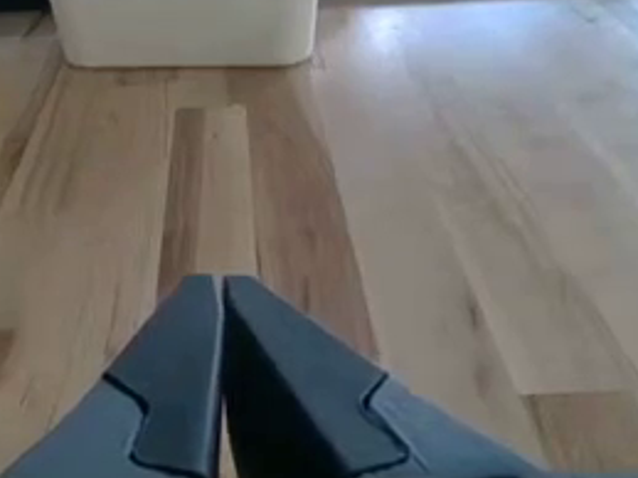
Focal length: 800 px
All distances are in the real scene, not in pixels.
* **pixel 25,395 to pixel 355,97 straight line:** 29 centimetres
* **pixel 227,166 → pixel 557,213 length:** 17 centimetres
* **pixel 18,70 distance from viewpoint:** 55 centimetres
